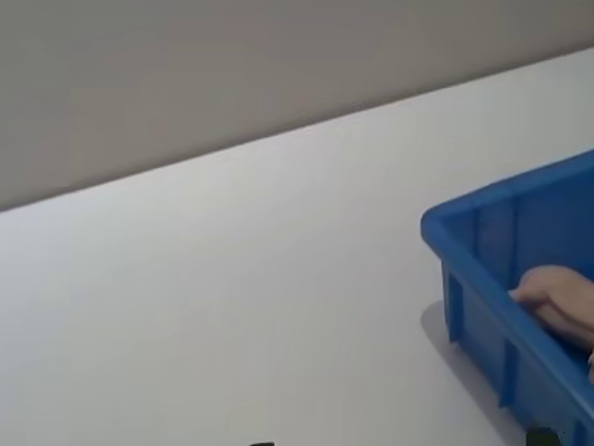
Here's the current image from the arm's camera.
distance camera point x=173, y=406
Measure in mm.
296 millimeters
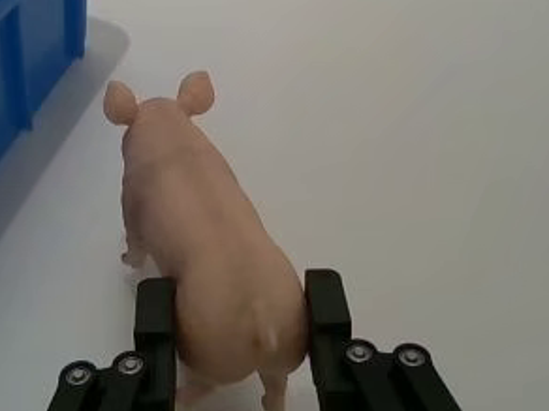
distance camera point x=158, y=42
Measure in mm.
307 millimeters
